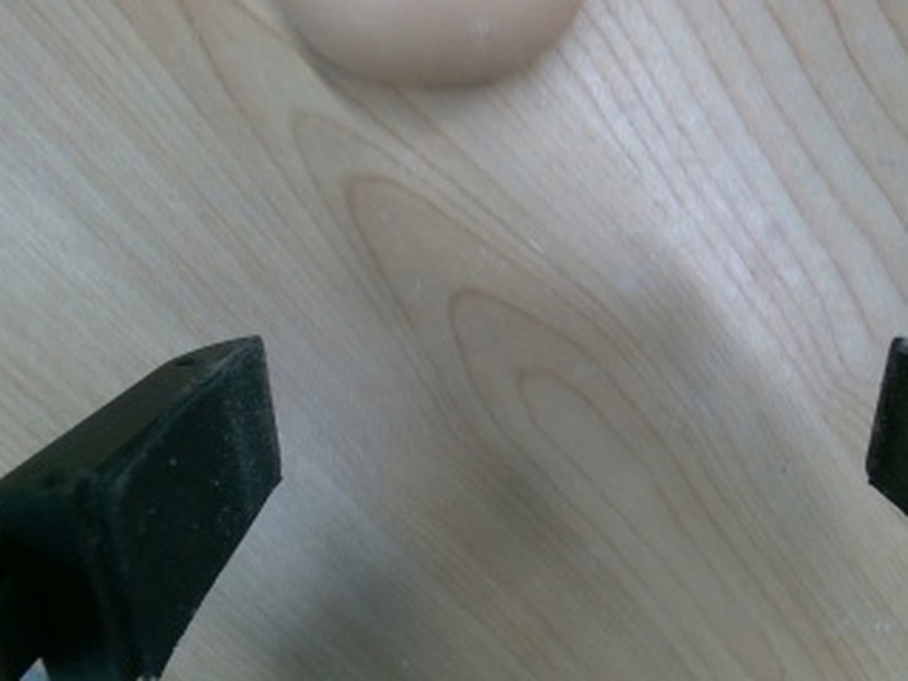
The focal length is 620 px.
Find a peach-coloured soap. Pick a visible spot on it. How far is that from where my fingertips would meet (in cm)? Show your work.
Where the fingertips would meet: at (586, 376), depth ≈ 11.2 cm
Peach-coloured soap: at (427, 32), depth ≈ 11.2 cm
Ahead = object depth − fingertip depth = 11.2 − 11.2 = 0.0 cm
Right of the fingertips ≈ -2.9 cm
Down from the fingertips ≈ -6.3 cm
Total distance = √(ahead² + right² + down²) = √(0.0² + (-2.9)² + (-6.3)²) = 6.9 cm
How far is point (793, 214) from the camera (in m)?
0.12
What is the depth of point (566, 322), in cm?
12.6
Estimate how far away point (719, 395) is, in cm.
13.2
